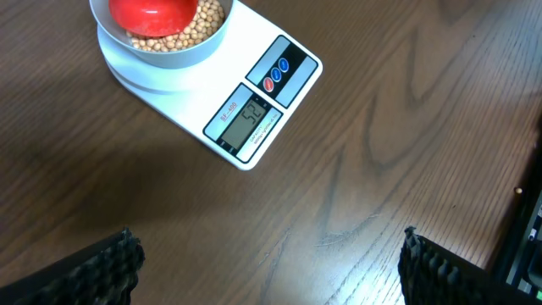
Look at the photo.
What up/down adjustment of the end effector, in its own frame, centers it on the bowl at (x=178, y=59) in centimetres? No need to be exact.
Up 4 cm
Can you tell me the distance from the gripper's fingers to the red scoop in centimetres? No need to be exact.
22 cm
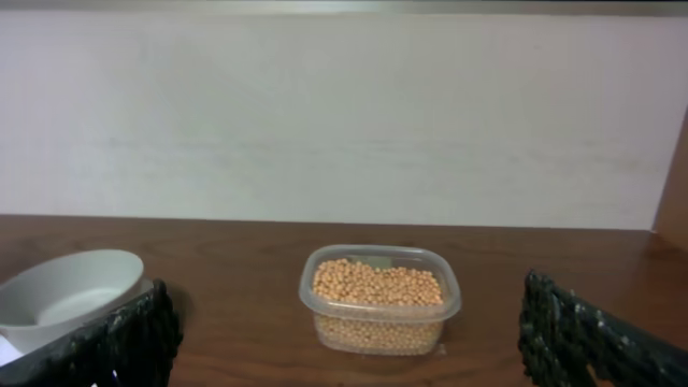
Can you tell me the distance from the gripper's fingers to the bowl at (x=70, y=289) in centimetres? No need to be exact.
40 cm
